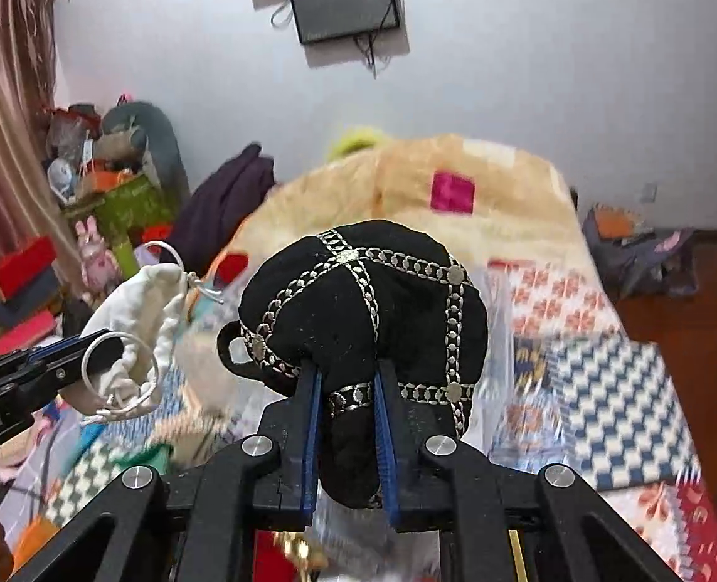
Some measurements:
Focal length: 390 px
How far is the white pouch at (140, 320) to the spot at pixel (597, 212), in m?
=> My estimate is 1.558 m.
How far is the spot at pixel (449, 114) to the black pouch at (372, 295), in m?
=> My estimate is 1.478 m.
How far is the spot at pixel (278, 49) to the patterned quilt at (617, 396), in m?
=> My estimate is 1.621 m.
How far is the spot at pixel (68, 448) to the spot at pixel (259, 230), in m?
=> My estimate is 0.584 m.
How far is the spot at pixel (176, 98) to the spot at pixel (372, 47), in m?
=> My estimate is 0.963 m.
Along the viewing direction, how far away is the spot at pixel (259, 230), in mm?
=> Roughly 813 mm.
